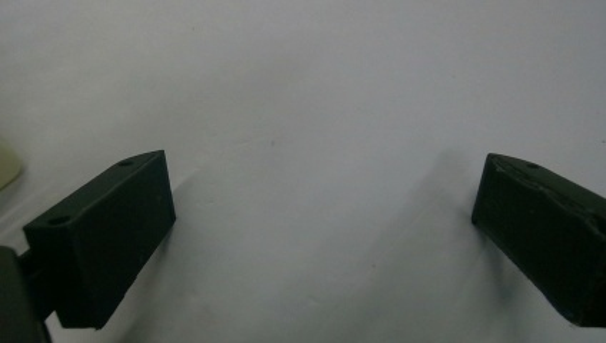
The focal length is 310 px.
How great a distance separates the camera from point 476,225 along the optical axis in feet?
0.307

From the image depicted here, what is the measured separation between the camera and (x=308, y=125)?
0.109m

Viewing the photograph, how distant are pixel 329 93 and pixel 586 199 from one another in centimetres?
7.9

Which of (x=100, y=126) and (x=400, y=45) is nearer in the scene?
(x=100, y=126)

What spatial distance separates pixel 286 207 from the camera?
0.316 feet

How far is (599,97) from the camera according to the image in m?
0.119

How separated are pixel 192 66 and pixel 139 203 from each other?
68 mm

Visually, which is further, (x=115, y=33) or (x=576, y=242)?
(x=115, y=33)

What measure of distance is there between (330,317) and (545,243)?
0.175 ft

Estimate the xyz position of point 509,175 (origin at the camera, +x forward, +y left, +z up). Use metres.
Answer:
(0.070, -0.047, -0.001)

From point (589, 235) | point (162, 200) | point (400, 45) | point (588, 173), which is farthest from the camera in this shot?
point (400, 45)

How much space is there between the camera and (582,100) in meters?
0.118

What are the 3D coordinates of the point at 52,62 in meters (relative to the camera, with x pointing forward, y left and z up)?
(0.117, 0.095, 0.042)

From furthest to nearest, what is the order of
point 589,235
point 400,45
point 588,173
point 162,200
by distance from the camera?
point 400,45 > point 588,173 > point 162,200 > point 589,235

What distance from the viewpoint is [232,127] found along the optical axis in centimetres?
10.8

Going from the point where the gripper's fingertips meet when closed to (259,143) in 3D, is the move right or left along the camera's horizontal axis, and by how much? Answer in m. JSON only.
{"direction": "left", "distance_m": 0.025}

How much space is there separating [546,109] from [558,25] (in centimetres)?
4.9

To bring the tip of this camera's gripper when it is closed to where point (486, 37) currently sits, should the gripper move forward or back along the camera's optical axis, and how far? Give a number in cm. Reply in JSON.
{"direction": "forward", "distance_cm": 1.8}

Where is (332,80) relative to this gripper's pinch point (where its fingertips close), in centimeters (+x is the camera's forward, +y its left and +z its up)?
(0.5, -0.1, 4.1)

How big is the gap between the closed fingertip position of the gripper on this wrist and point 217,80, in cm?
5.8

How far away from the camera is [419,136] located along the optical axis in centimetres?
10.9

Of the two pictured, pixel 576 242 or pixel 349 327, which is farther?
pixel 349 327

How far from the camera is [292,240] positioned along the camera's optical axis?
0.092 metres

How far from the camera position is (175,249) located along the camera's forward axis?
9.0cm

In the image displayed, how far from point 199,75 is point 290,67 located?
35mm

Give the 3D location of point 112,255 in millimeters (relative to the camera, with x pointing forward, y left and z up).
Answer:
(61, 38, -17)
